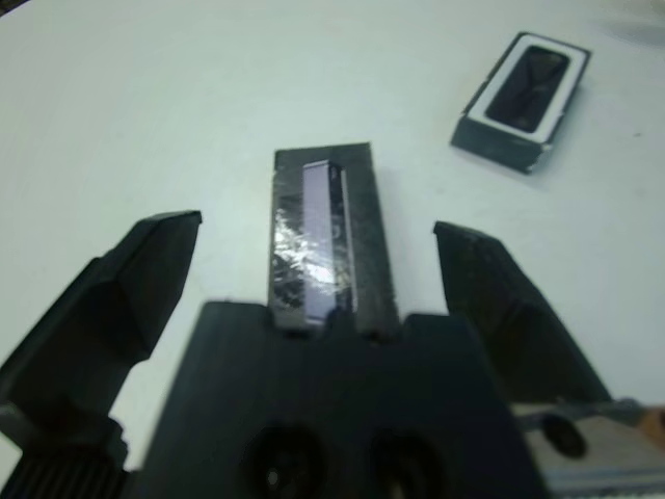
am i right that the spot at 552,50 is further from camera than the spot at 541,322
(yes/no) yes
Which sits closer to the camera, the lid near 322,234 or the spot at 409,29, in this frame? the lid near 322,234
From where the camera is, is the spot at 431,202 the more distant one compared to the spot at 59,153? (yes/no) no
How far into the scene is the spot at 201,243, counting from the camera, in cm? approximately 18.4 cm
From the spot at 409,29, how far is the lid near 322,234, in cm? approximately 24.1 cm
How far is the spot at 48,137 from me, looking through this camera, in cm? approximately 25.1 cm
